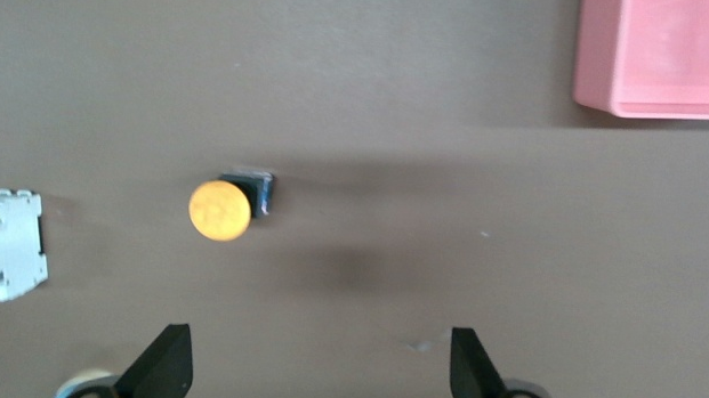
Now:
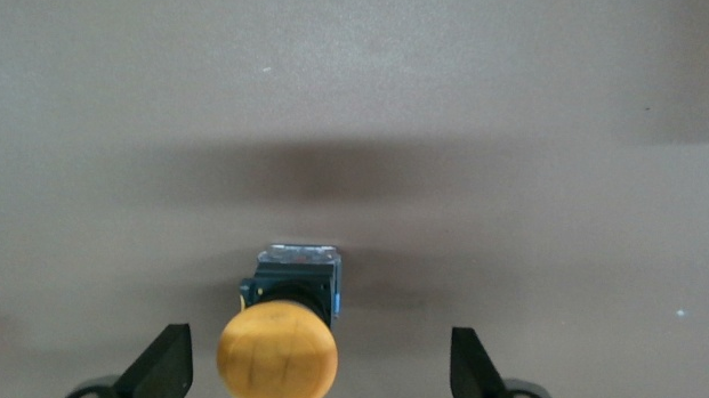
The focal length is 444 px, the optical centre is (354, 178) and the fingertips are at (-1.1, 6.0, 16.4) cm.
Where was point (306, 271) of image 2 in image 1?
[248, 179]
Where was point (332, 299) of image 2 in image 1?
[259, 196]
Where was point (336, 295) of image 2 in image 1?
[263, 196]
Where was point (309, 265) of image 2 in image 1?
[251, 177]
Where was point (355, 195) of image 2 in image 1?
[284, 143]
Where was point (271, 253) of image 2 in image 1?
[231, 172]
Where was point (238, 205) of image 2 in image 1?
[215, 144]
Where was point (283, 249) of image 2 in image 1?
[240, 172]
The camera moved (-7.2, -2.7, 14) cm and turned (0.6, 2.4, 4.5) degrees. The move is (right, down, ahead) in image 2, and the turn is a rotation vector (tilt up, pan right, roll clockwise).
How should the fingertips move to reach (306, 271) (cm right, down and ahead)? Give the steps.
Match in image 1: (248, 179)
Lens distortion: small
Without the rotation = (248, 179) rotated by (-0.6, -2.4, -4.5) degrees = (229, 193)
Shift in y = 193 − 271 = -78 px
Pixels from centre = 193 − 178 = 15 px
Depth = (focal length × move down − pixels from centre × move ahead) / shift = (444 × (-2.7) − 15 × 14) / (-78) = (-1198.8 − 210) / (-78) = -1408.8 / (-78) = 18.1 cm
Right of the camera = (x − centre x) × depth / focal length = (306 − 354) × 18.1 / 444 = -2.0 cm
Down from the camera = (y − centre y) × depth / focal length = (271 − 178) × 18.1 / 444 = 3.8 cm
From the fingertips = (right, down, depth) − fingertips = (-2.0, 3.8, 18.1) − (-1.1, 6.0, 16.4) = (-0.9, -2.2, 1.7) cm
Between the fingers? no
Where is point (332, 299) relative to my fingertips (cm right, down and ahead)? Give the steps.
Match in image 1: (259, 196)
Lens distortion: small
Without the rotation = (259, 196) rotated by (-0.6, -2.4, -4.5) degrees = (241, 209)
Shift in x = 241 − 332 = -91 px
Pixels from centre = 241 − 354 = -113 px
Depth = (focal length × move right − pixels from centre × move ahead) / shift = (444 × (-7.2) − (-113) × 14) / (-91) = (-3196.8 − (-1582)) / (-91) = -1614.8 / (-91) = 17.7 cm
Right of the camera = (x − centre x) × depth / focal length = (332 − 354) × 17.7 / 444 = -0.9 cm
Down from the camera = (y − centre y) × depth / focal length = (299 − 178) × 17.7 / 444 = 4.8 cm
From the fingertips = (right, down, depth) − fingertips = (-0.9, 4.8, 17.7) − (-1.1, 6.0, 16.4) = (0.2, -1.2, 1.3) cm
Between the fingers? no
